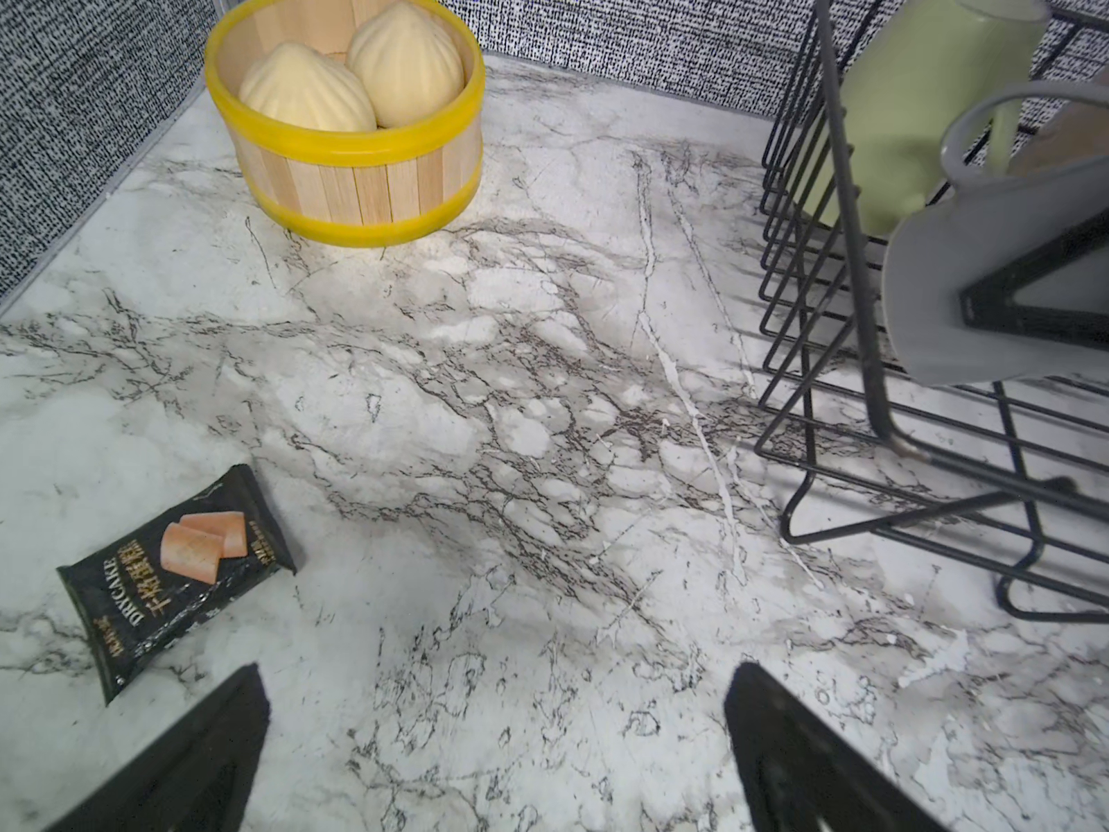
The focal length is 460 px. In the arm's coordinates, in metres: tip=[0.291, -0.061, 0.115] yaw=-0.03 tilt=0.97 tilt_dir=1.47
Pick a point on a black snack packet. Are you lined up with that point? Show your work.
Black snack packet: at (176, 570)
Spot straight below the gripper: (458, 690)
Gap right in the picture ≈ -0.112 m
Gap up in the picture ≈ 0.039 m
Picture right, in the arm's axes = (cos(yaw), sin(yaw)) = (cos(-0.03), sin(-0.03)) = (1.000, -0.030)
Picture up, in the arm's axes = (-sin(yaw), cos(yaw)) = (0.030, 1.000)
Move = gap right × picture right + gap up × picture up = -0.112 × (1.000, -0.030) + 0.039 × (0.030, 1.000) = (-0.111, 0.042) m
New position = tip + move = (0.291, -0.061) + (-0.111, 0.042) = (0.180, -0.019) m
Length of the move = √((-0.111)² + 0.042²) = 0.119 m
Lined up (within 0.02 m)? 0.119 ≥ 0.02, so no
